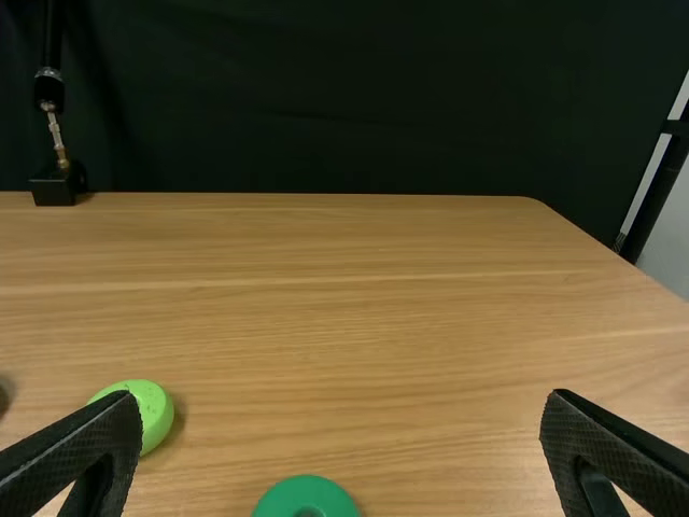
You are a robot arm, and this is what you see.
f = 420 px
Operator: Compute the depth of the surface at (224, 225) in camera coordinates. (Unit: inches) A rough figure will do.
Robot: The estimated depth of the surface at (224, 225) from the camera is 20 in.
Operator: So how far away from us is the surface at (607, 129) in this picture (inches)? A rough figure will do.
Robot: The surface at (607, 129) sits 29 in from the camera.
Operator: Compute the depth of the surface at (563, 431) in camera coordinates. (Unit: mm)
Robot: The depth of the surface at (563, 431) is 85 mm.
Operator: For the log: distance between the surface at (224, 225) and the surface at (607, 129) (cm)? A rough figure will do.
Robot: The actual distance between the surface at (224, 225) and the surface at (607, 129) is close to 68 cm.
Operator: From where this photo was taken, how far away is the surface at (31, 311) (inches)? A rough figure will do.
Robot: In this image, the depth of the surface at (31, 311) is roughly 14 in.
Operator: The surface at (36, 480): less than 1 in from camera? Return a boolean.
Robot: false
